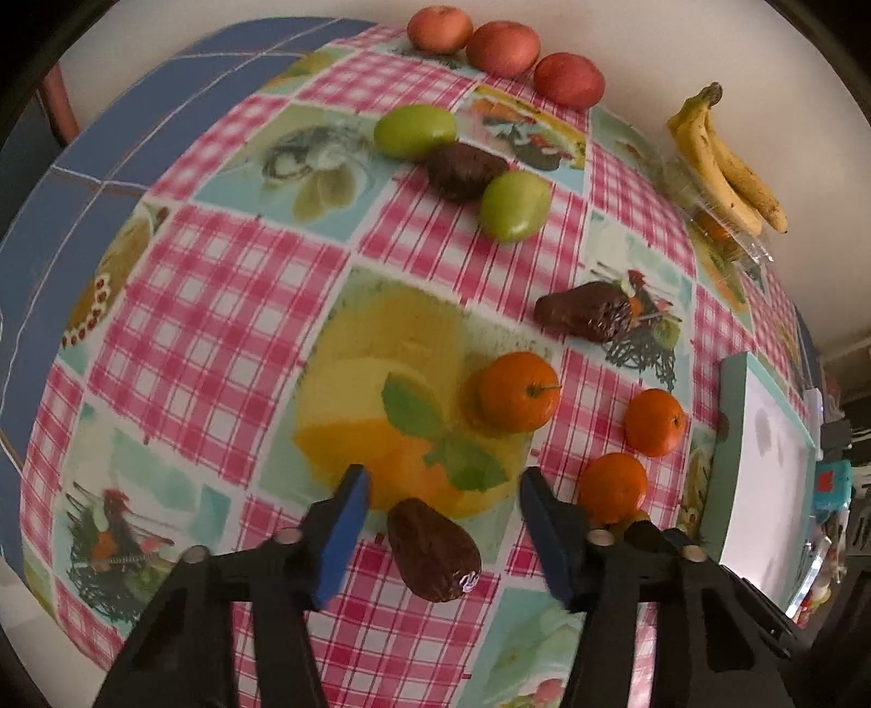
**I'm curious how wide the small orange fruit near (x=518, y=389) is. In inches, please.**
1.4 inches

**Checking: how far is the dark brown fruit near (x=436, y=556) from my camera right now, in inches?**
4.4 inches

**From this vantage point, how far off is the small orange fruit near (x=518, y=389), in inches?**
5.3 inches

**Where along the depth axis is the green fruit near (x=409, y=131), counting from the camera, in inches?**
6.0 inches

